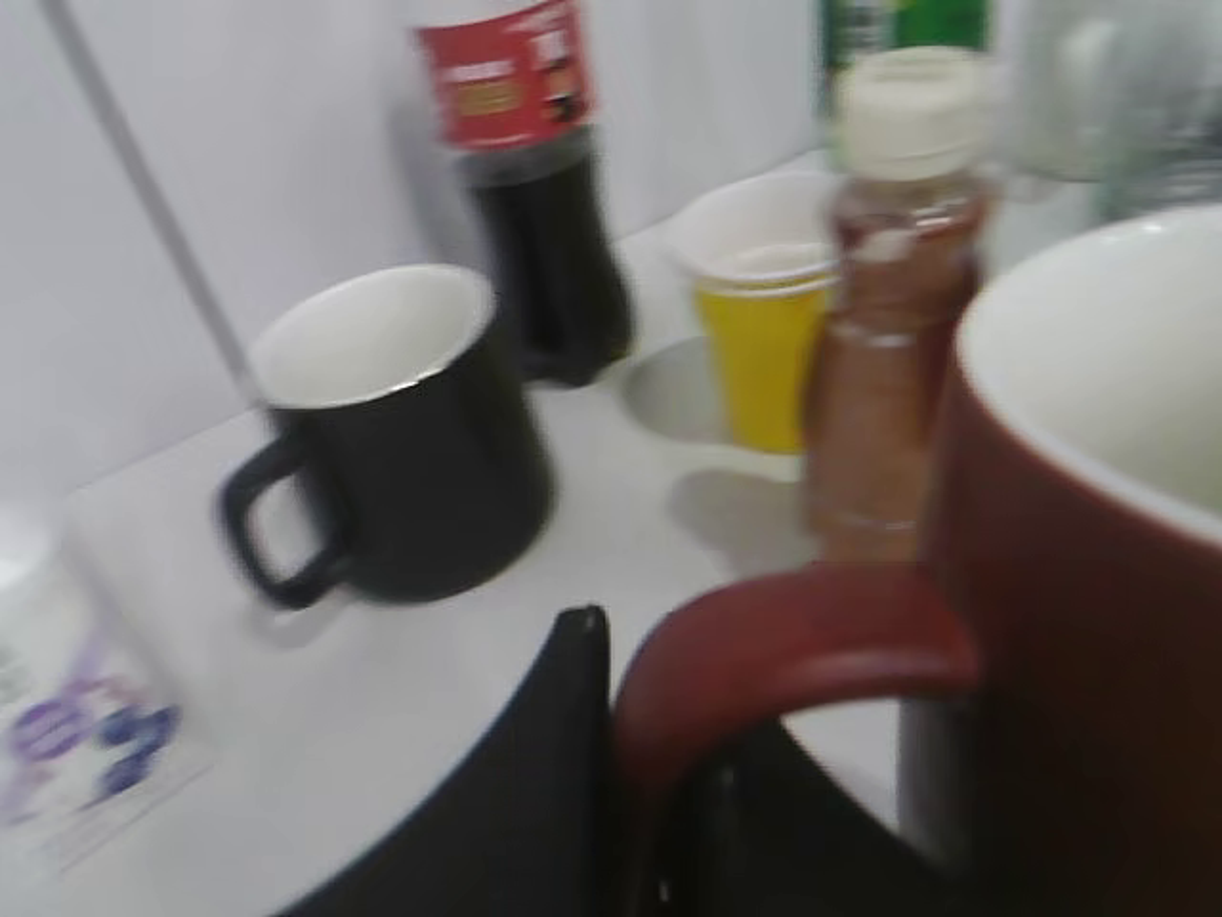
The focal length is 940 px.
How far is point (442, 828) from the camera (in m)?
0.071
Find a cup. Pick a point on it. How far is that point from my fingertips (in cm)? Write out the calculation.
Where the fingertips would meet: at (629, 673), depth ~ 12.0 cm
Cup: at (409, 444), depth ~ 28.8 cm
Forward = object depth - fingertip depth = 28.8 - 12.0 = 16.8 cm
Right of the fingertips ~ -6.4 cm
Down from the fingertips ~ -2.6 cm
Total distance = sqrt(forward**2 + right**2 + down**2) = sqrt(16.8**2 + (-6.4)**2 + (-2.6)**2) = 18.2 cm
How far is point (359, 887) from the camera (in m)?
0.063
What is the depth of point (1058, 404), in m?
0.106
